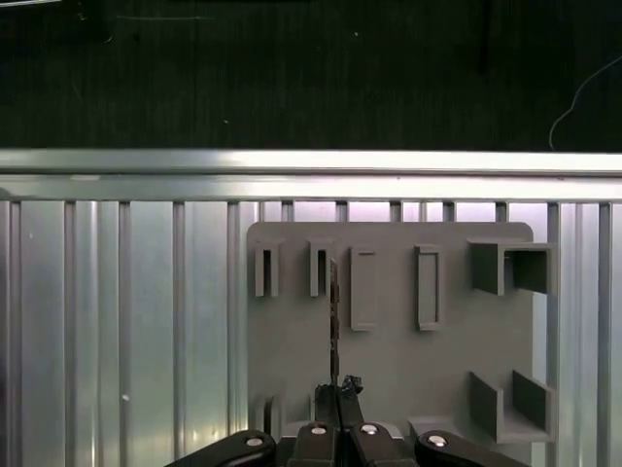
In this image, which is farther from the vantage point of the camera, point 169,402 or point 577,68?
point 577,68

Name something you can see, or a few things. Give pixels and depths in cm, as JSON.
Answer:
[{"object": "grey slotted fixture", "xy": [446, 360], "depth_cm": 27.7}]

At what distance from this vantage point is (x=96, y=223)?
0.278 meters

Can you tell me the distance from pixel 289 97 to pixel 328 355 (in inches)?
36.76

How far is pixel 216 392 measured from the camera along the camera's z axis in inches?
11.06

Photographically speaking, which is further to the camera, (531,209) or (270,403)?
(531,209)

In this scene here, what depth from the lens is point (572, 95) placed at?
3.619 feet

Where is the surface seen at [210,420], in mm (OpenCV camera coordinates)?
(-73, 134, 281)

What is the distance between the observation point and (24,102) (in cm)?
107.7

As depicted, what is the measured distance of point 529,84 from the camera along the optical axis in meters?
1.096

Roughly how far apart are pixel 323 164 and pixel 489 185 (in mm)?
124

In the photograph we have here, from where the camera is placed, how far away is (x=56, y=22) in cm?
106.6

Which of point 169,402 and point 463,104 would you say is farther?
point 463,104

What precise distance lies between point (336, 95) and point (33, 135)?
86.5 centimetres

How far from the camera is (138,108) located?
1.075m

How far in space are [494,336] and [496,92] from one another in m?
1.030

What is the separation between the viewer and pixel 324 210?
0.281 meters

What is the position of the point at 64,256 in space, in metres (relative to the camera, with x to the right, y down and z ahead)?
(-0.177, 0.013, 0.276)
